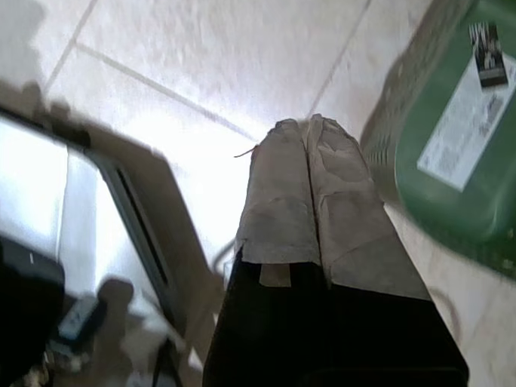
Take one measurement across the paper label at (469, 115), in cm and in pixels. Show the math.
Actual size ≈ 7.6 cm
Edges: (447, 104), (495, 128)
Size in the image = √((495 − 447)² + (128 − 104)²) = 54 px
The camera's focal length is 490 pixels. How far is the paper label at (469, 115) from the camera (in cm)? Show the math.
Distance from the camera = focal length × actual size / size in the image = 490 × 7.6 / 54 = 69.0 cm
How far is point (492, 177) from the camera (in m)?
0.682
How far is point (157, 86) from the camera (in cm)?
68.4
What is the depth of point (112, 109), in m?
0.682
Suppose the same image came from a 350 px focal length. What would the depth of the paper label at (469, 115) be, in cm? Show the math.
Distance from the camera = focal length × actual size / size in the image = 350 × 7.6 / 54 = 49.3 cm
